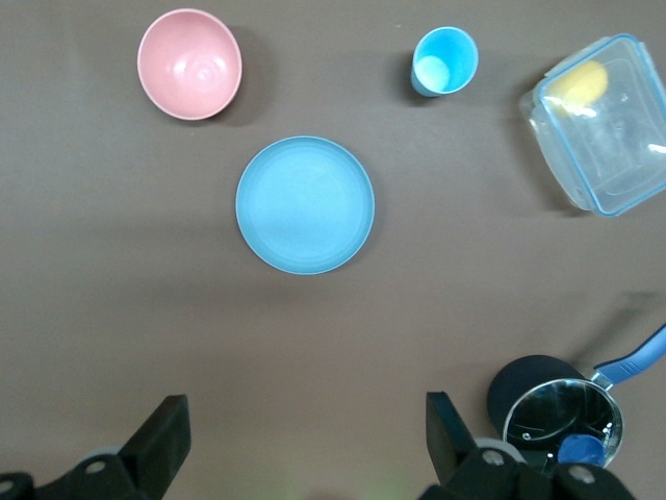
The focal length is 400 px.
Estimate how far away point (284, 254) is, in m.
0.610
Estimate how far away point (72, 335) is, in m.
0.650
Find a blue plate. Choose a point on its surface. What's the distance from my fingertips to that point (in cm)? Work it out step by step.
Where the fingertips would meet: at (309, 398), depth: about 16.4 cm
Blue plate: at (306, 203), depth: about 59.9 cm
Forward = object depth - fingertip depth = 59.9 - 16.4 = 43.5 cm
Right of the fingertips: about -3.2 cm
Down from the fingertips: about -13.1 cm
Straight-line distance = sqrt(forward^2 + right^2 + down^2) = sqrt(43.5^2 + (-3.2)^2 + (-13.1)^2) = 45.5 cm
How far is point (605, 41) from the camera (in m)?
0.486
